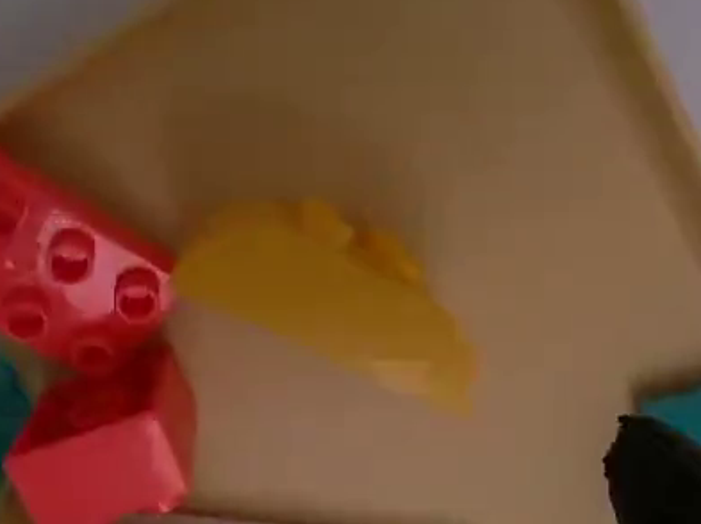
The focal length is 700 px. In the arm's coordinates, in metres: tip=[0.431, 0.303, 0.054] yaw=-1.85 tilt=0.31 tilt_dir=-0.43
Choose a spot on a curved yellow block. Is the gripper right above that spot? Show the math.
Curved yellow block: at (321, 293)
Spot straight below the gripper: (267, 351)
Error right in the picture ~ 0.010 m
Error up in the picture ~ 0.011 m
Picture right, in the arm's axes = (cos(yaw), sin(yaw)) = (cos(-1.85), sin(-1.85)) = (-0.276, -0.961)
Picture up, in the arm's axes = (-sin(yaw), cos(yaw)) = (0.961, -0.276)
Move = error right * picture right + error up * picture up = 0.010 * (-0.276, -0.961) + 0.011 * (0.961, -0.276) = (0.008, -0.013) m
Target = tip + move = (0.431, 0.303) + (0.008, -0.013) = (0.439, 0.290) m
Length of the move = sqrt(0.008**2 + (-0.013)**2) = 0.015 m
Lined up (within 0.02 m)? 0.015 < 0.02, so yes
